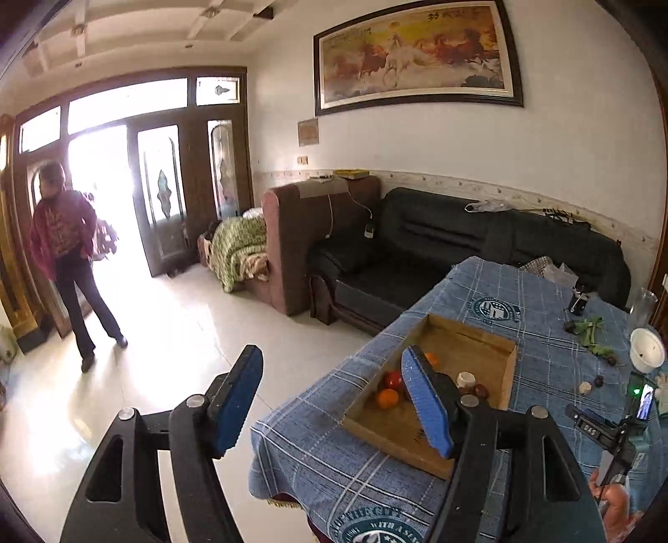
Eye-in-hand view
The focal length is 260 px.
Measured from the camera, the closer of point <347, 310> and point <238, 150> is point <347, 310>.
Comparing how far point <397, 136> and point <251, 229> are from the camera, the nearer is point <397, 136>.
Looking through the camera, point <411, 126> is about 1.65m away.
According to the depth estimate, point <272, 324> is 1.81m from the camera.
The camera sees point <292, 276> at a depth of 1.72m.
